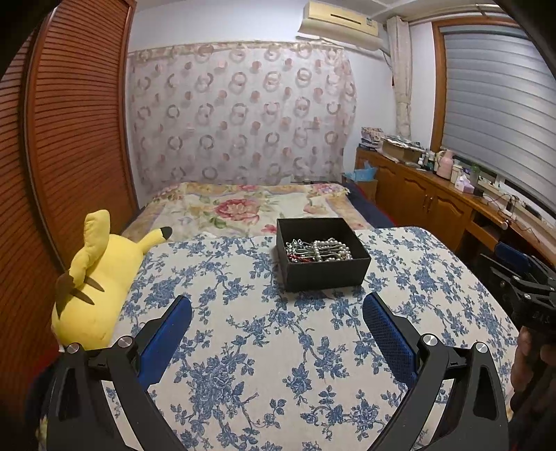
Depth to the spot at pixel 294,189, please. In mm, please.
1466
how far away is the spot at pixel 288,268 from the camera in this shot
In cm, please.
28.3
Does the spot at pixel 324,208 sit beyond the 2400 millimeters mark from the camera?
No.
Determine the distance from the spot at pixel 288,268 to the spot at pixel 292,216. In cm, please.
88.3
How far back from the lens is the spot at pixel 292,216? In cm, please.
115.0
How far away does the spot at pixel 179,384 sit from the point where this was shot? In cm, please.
17.6
